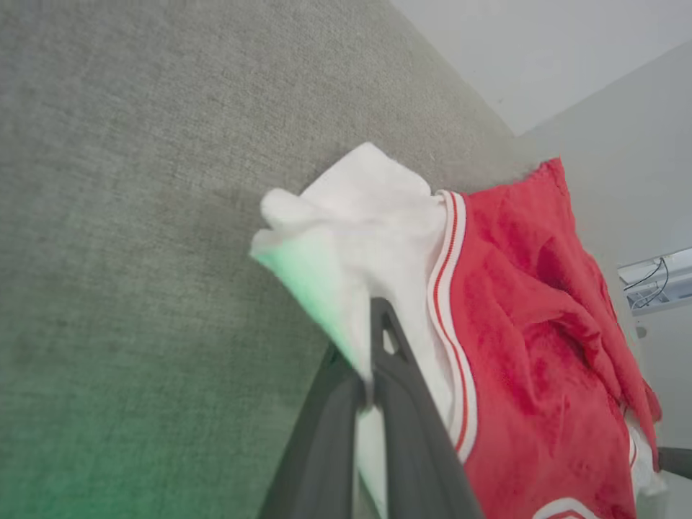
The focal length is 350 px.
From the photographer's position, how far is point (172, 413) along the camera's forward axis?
101 mm

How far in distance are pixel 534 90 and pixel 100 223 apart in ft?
2.150

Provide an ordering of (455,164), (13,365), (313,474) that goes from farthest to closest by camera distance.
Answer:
(455,164)
(13,365)
(313,474)

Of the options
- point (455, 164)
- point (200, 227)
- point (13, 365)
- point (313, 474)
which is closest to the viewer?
point (313, 474)

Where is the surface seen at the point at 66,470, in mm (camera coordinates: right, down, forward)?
(-66, 50, 86)

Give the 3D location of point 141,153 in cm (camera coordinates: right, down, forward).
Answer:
(-6.3, -3.3, 11.2)

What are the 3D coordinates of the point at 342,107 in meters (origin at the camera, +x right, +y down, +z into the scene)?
(-0.002, -0.077, 0.177)

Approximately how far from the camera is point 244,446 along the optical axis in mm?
110

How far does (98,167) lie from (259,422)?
89mm

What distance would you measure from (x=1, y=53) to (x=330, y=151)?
0.109m

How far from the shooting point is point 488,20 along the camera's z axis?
454 mm

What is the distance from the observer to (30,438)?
83 mm

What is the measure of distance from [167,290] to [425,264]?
109mm

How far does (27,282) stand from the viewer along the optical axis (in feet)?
0.291

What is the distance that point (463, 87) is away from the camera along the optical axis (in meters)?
0.291

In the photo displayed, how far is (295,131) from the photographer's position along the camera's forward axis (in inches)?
6.00

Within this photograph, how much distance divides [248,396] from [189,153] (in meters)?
0.081

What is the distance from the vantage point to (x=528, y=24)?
0.458 m

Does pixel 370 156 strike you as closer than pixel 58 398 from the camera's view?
No

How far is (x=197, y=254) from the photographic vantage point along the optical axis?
11.4 centimetres

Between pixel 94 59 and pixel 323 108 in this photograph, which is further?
pixel 323 108

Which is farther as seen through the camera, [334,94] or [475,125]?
[475,125]

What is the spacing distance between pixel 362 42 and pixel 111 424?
0.219 metres
